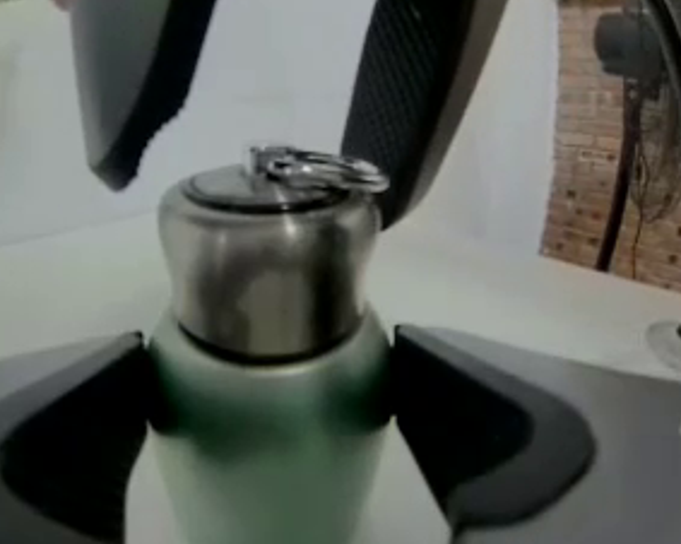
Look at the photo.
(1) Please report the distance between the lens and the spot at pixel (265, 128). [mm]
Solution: The spot at pixel (265, 128) sits about 491 mm away.
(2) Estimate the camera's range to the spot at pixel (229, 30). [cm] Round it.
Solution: About 38 cm from the camera.
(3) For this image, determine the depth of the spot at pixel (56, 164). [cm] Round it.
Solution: The spot at pixel (56, 164) sits about 30 cm away.
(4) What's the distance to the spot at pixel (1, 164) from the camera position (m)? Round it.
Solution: The depth is 0.25 m.
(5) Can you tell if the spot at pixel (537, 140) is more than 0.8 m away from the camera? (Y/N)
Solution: Y.
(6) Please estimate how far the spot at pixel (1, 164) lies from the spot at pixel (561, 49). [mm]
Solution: That's roughly 1378 mm.
